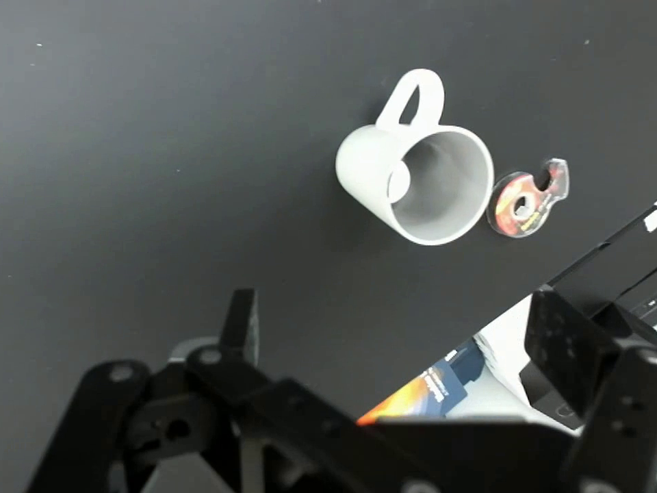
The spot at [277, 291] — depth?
48.7 centimetres
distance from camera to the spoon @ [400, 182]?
36.1 centimetres
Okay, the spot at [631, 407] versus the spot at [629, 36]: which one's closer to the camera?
the spot at [631, 407]
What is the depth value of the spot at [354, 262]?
50.4 centimetres
